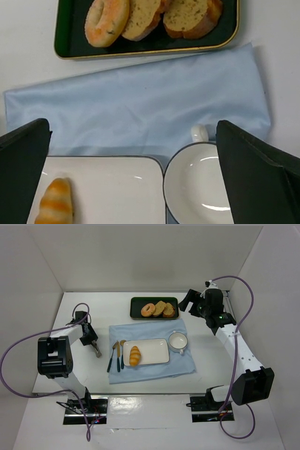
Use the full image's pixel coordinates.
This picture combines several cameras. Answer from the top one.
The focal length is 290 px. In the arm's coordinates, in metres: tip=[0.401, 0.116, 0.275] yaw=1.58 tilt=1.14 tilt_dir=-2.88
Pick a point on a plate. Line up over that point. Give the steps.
Plate: pixel (114, 208)
Where the gripper would land: (234, 139)
Offset right in the picture: about -0.172 m
Offset up in the picture: about -0.095 m
Picture right, in the arm's axes = (cos(yaw), sin(yaw)) = (cos(1.58), sin(1.58)) = (-0.009, 1.000)
Picture up, in the arm's axes = (-sin(yaw), cos(yaw)) = (-1.000, -0.009)
Move = offset right * picture right + offset up * picture up = -0.172 * (-0.009, 1.000) + (-0.095) * (-1.000, -0.009) = (0.097, -0.171) m
Goal = tip + move = (0.401, 0.116) + (0.097, -0.171) = (0.498, -0.055) m
Length of the move = sqrt(0.097^2 + (-0.171)^2) = 0.197 m
Lined up before the move (within 0.02 m)? 0.197 >= 0.02, so no
